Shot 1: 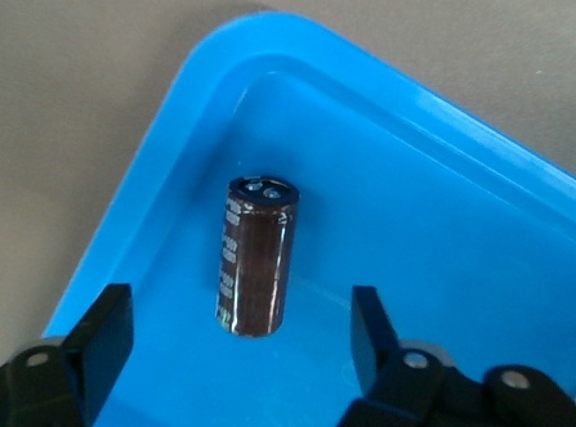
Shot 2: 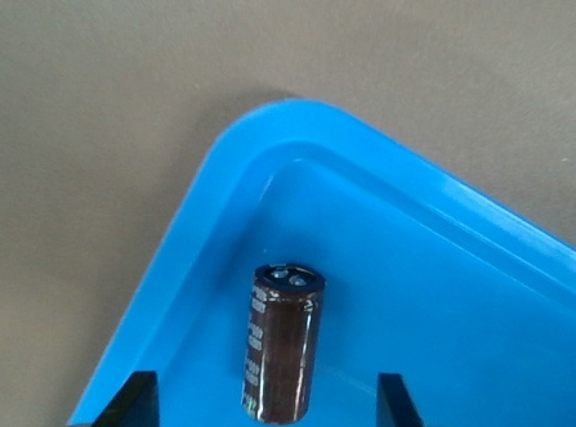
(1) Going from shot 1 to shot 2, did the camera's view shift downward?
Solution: No.
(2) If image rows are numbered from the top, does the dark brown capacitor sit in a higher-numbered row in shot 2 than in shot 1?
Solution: Yes.
